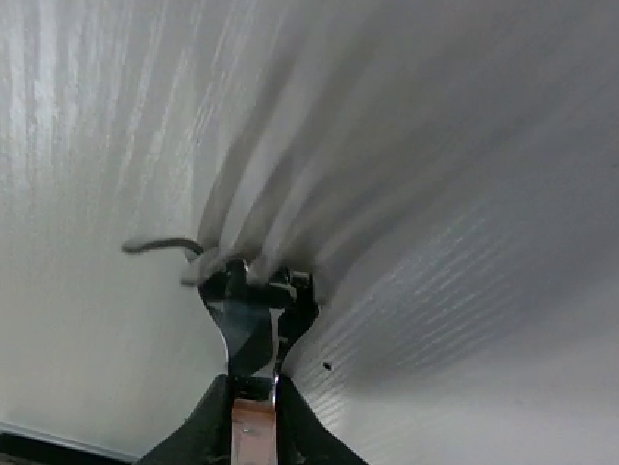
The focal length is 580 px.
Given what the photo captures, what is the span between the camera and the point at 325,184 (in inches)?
3.29

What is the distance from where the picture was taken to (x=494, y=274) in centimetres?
10.2

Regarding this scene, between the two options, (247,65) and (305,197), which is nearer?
(247,65)

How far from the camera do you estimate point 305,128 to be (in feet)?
0.240

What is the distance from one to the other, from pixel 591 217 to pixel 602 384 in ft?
0.252

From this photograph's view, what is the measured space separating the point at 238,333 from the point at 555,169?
2.65 inches

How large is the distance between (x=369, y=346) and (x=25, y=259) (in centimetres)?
8.1

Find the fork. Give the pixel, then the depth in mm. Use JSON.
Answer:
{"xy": [250, 343], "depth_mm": 118}

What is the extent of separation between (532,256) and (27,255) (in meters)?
0.100

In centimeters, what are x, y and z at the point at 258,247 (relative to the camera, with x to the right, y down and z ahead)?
(-0.9, 0.3, 10.3)

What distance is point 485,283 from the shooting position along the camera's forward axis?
10.5cm

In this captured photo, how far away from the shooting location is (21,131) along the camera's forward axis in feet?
0.265

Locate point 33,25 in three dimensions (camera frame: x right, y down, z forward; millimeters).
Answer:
(-31, -23, 62)

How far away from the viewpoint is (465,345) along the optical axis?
0.427 feet

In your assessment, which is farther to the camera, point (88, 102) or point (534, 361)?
point (534, 361)

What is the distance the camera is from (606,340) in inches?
4.76

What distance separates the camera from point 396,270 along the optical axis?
0.104 meters

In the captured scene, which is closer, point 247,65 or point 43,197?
point 247,65
